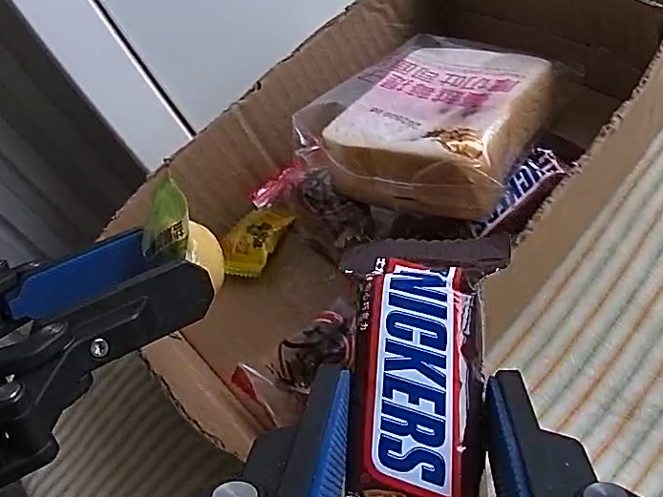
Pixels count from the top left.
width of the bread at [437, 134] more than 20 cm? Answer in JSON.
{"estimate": false}
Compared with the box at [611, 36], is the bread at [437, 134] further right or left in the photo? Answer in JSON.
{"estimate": "left"}
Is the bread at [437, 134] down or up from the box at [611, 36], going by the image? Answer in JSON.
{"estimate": "down"}
